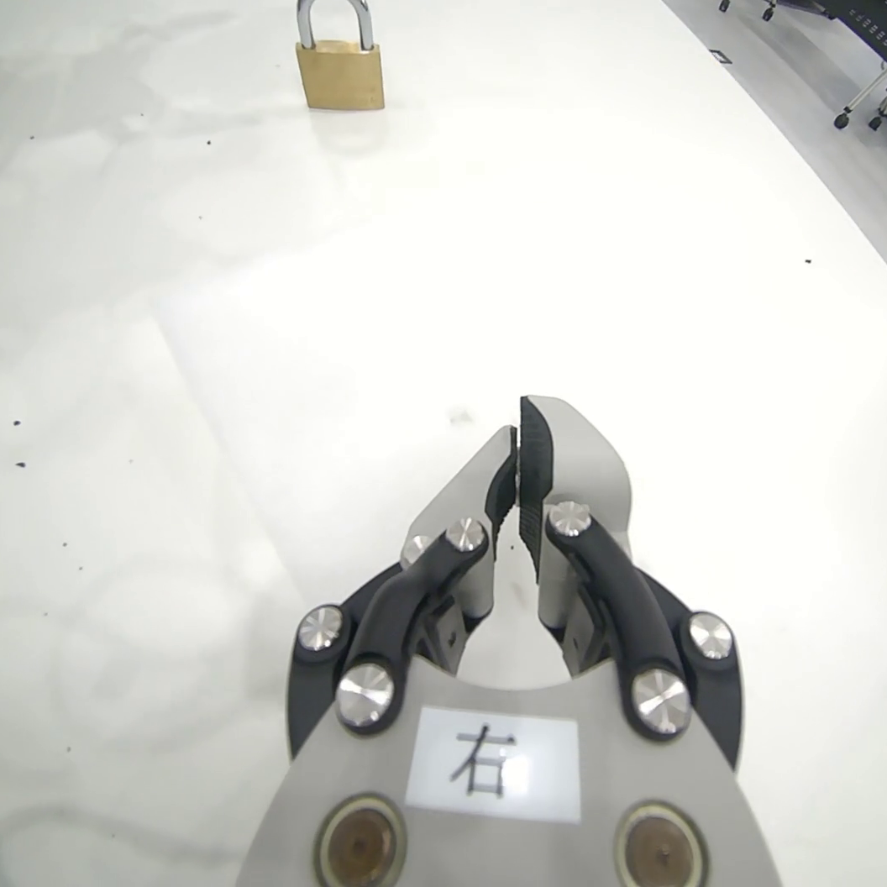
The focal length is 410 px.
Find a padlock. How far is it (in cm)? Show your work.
Pixel: (341, 68)
Edge pixels: (296, 55), (380, 55)
Span in the image = 380 − 296 = 84 px
Physical span ≈ 4.6 cm
Distance = focal length × physical span / span in the image = 410 × 4.6 / 84 = 22.5 cm
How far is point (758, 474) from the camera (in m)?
0.19
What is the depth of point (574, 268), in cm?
22.0
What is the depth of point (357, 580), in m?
0.15
